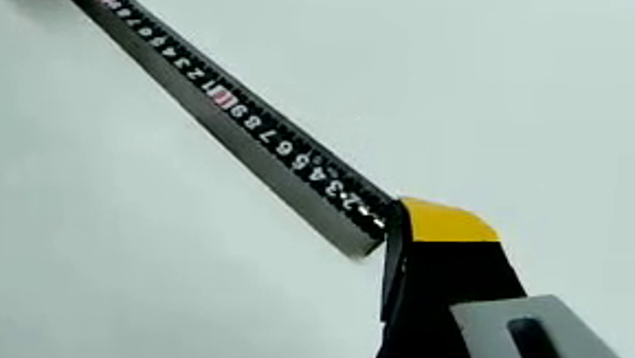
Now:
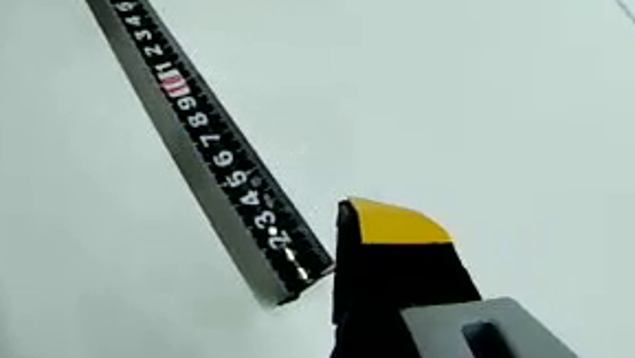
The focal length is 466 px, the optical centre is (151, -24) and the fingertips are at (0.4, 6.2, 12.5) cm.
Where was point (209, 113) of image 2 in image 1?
[260, 114]
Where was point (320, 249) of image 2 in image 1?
[387, 199]
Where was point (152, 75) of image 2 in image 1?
[202, 94]
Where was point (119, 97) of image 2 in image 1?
[170, 119]
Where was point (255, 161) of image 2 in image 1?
[312, 143]
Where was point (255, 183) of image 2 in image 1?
[317, 161]
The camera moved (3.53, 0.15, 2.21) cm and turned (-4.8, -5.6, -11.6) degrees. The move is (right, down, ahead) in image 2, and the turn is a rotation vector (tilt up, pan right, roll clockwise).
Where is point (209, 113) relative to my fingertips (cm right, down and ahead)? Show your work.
In image 1: (260, 114)
Lens distortion: small
With the camera's turn undone = (260, 114) rotated by (4.8, 5.6, 11.6) degrees = (279, 99)
Shift in x = 279 - 209 = 70 px
Pixels from centre = 279 - 151 = 128 px
Depth = (focal length * move right - pixels from centre * move ahead) / shift = (466 * 3.53 - 128 * 2.21) / 70 = (1644.98 - 282.88) / 70 = 1362.1 / 70 = 19.5 cm
Right of the camera ≈ 2.5 cm
Down from the camera ≈ 5.9 cm
From the fingertips = (right, down, depth) - fingertips = (2.5, 5.9, 19.5) - (0.4, 6.2, 12.5) = (2.1, -0.3, 7.0) cm
Between the fingers? no
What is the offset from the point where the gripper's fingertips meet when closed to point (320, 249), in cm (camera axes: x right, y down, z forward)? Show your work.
In image 1: (387, 199)
Lens distortion: too large to triangulate
Estimated depth ≈ 14.4 cm
Right of the camera ≈ 6.3 cm
Down from the camera ≈ 10.2 cm
From the fingertips = (right, down, depth) - fingertips = (6.3, 10.2, 14.4) - (0.4, 6.2, 12.5) = (5.9, 4.0, 1.9) cm
Between the fingers? no
